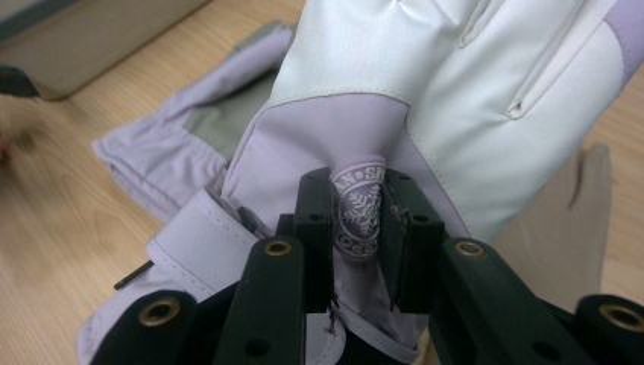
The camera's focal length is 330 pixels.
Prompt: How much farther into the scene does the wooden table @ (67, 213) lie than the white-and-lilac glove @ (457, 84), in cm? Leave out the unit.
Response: 17.8

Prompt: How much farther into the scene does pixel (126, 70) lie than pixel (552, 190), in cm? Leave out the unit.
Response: 12.7

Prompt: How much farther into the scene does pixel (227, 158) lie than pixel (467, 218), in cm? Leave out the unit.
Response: 14.6

